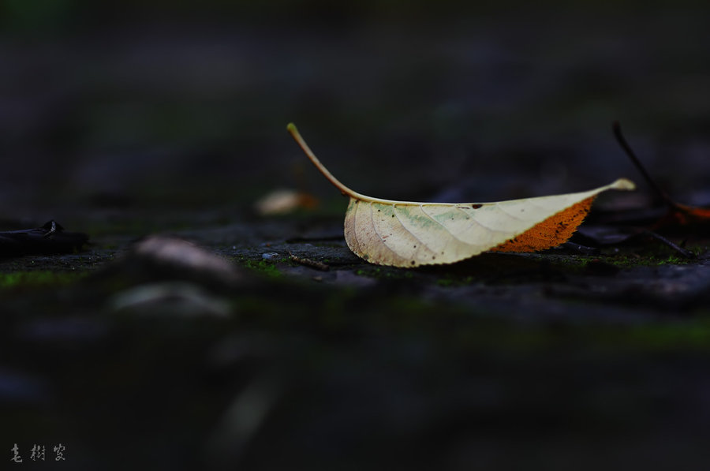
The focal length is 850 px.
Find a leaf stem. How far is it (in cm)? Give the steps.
Position in the image: (318, 162)
Endpoints: (286, 126), (351, 197)
Span in the image = √((351 - 286)² + (197 - 126)²) = 96 px
Physical span ≈ 1.9 cm
Distance = focal length · physical span / span in the image = 850 · 1.9 / 96 = 16.8 cm
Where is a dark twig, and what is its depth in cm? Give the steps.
Position in the image: (640, 166)
Endpoints: (611, 125), (672, 207)
Span in the image = √((672 - 611)² + (207 - 125)²) = 102 px
Physical span ≈ 2.0 cm
Distance = focal length · physical span / span in the image = 850 · 2.0 / 102 = 16.7 cm
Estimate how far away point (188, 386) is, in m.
0.111
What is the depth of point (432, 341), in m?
0.116
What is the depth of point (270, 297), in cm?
12.9
